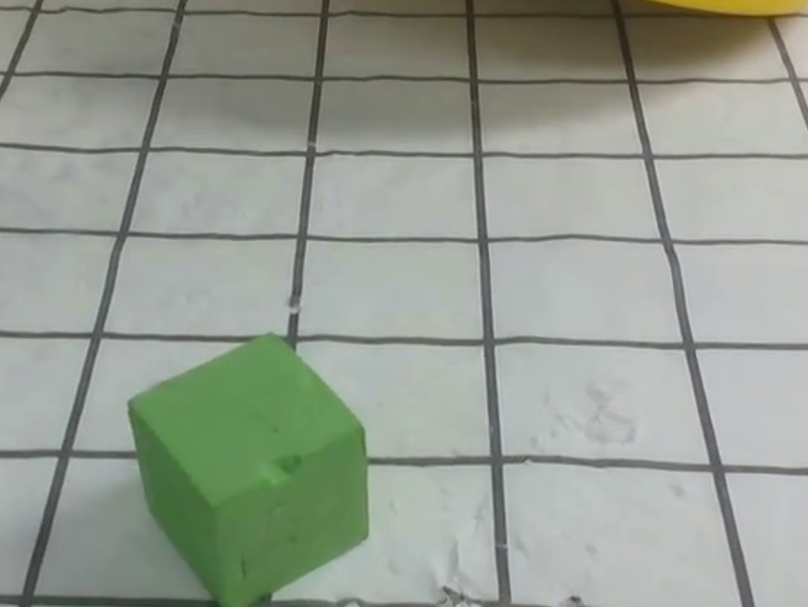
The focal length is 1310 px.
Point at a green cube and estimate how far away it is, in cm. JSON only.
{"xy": [247, 432], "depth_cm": 25.2}
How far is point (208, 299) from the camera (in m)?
0.338
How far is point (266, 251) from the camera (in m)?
0.351
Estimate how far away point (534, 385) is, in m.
0.313
